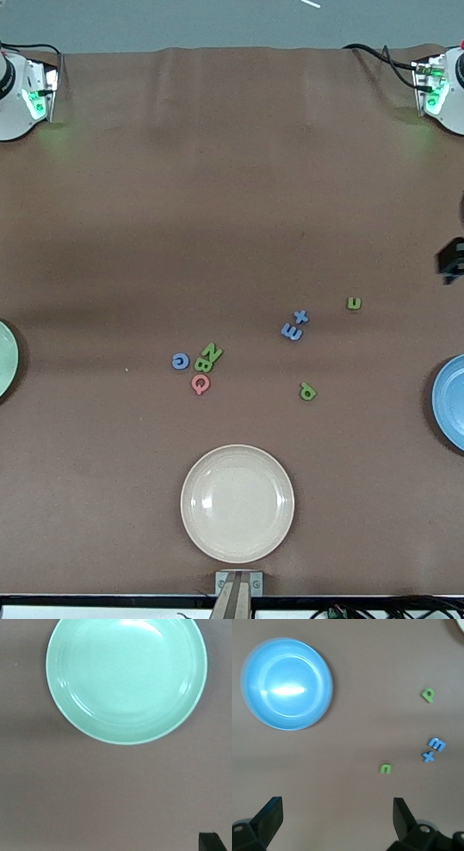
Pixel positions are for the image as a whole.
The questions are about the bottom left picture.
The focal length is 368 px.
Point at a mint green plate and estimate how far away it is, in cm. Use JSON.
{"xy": [126, 664], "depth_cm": 47.2}
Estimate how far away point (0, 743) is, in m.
0.509
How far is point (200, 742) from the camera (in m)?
0.498
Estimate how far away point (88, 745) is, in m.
0.505
